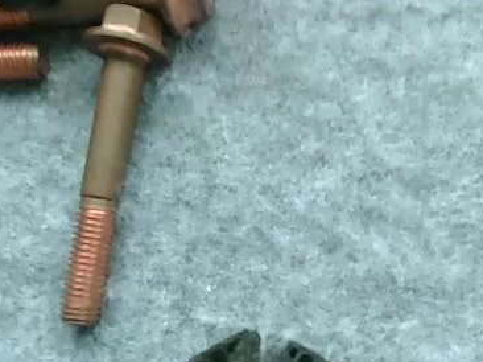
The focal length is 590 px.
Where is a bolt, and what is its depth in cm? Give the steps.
Position in the image: (127, 40)
Opposite edges: (107, 274), (130, 6)
Size in pixels = √((130 − 107)² + (274 − 6)²) = 269 px
Actual size ≈ 6.3 cm
Depth = focal length × actual size / size in pixels = 590 × 6.3 / 269 = 13.8 cm
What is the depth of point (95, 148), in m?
0.138
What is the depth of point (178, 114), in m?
0.148
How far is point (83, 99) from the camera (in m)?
0.151
